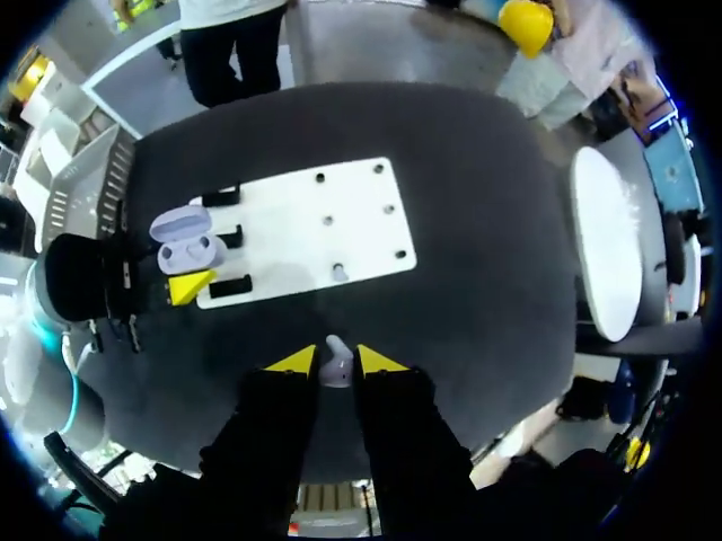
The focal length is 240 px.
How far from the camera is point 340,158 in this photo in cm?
31.2

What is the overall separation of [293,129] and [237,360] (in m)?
0.341

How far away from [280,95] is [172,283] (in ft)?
1.147

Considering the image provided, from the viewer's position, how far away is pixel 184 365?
27.0cm

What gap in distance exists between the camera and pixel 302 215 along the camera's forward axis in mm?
296

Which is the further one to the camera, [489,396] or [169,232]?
[489,396]

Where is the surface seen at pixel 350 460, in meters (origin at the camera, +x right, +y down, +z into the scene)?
(0.005, 0.297, 0.269)

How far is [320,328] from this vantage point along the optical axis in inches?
11.34

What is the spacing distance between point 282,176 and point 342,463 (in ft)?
1.414

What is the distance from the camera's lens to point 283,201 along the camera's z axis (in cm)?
29.7

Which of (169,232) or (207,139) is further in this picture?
(207,139)

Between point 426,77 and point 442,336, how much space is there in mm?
1600

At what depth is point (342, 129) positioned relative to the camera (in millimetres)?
317

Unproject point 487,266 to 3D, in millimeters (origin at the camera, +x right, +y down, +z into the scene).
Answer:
(204, 5, 304)

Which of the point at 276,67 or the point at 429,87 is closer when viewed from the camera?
the point at 429,87

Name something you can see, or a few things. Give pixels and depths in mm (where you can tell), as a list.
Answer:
- board (305, 231): 295 mm
- tiny earbud (336, 367)

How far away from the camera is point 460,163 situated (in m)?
0.320

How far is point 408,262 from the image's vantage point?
297 millimetres
